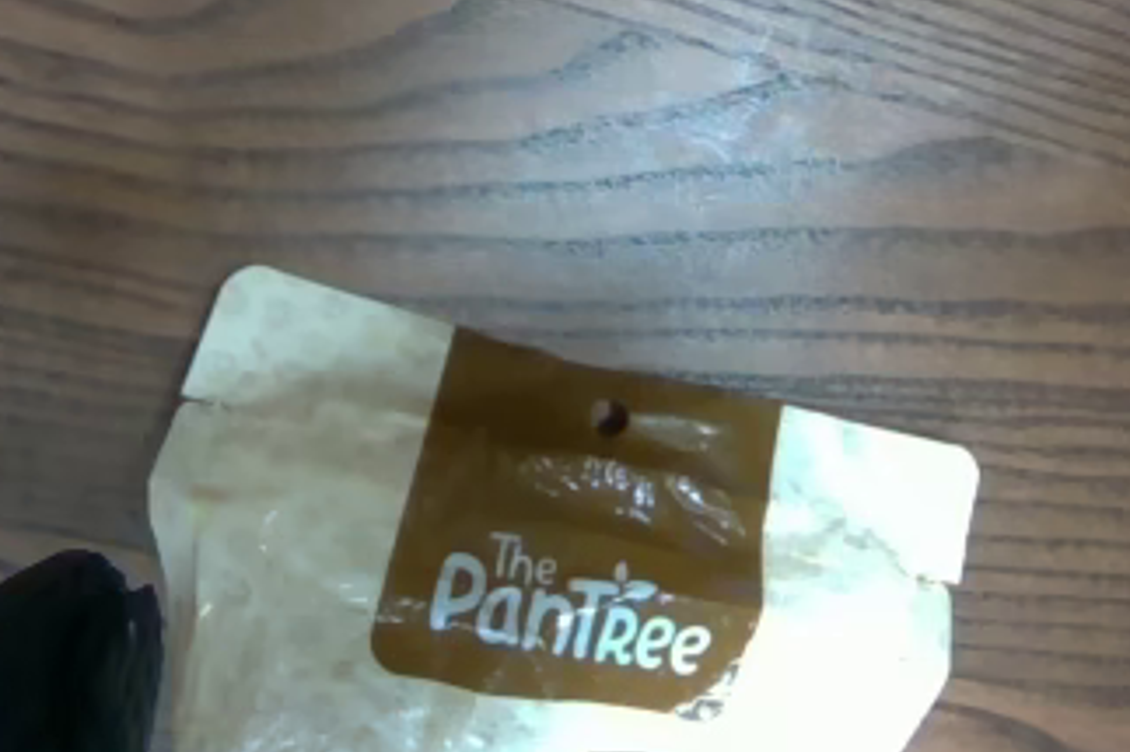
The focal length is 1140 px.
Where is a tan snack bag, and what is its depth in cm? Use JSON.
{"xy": [561, 582], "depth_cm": 20.6}
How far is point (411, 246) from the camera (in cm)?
22.5
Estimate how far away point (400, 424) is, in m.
0.210
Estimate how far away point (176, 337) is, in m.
0.216
